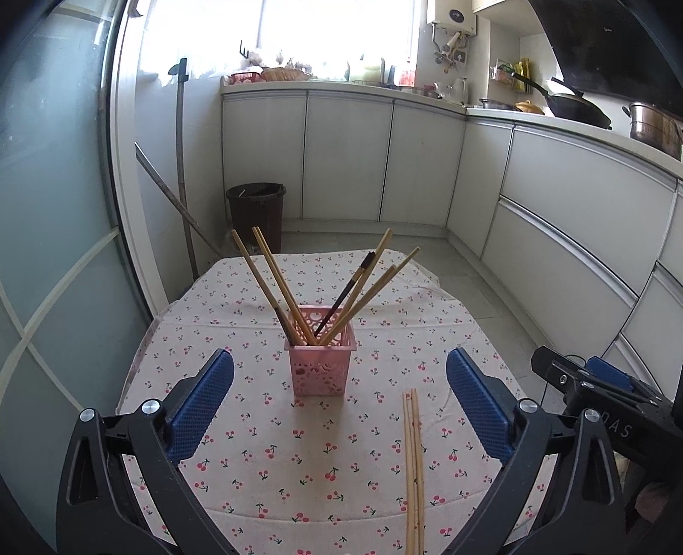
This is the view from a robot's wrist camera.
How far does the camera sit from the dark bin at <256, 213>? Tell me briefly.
That's 97.8 centimetres.
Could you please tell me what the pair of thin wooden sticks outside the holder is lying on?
The pair of sticks is lying on the table covered with a cherry-patterned white cloth.
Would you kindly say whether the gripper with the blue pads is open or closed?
It is open.
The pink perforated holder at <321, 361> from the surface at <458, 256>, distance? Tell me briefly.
My estimate is 122.5 centimetres.
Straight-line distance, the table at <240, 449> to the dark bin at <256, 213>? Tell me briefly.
Roughly 88.9 centimetres.
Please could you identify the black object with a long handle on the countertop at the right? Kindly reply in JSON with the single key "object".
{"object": "frying pan"}
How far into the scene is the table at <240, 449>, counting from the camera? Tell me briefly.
That's 24.8 centimetres.
